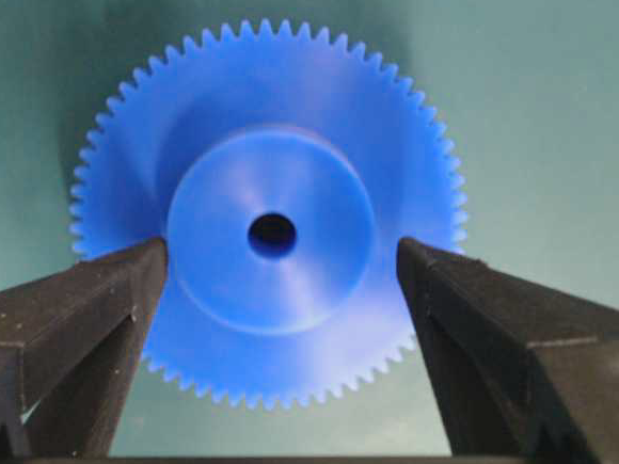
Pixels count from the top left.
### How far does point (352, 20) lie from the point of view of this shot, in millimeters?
177 mm.

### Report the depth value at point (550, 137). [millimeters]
183 mm.

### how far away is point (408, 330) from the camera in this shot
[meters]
0.176 m.

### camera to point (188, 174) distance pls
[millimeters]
159 mm.

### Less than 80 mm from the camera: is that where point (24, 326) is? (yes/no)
No.

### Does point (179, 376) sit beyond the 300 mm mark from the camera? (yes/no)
No.

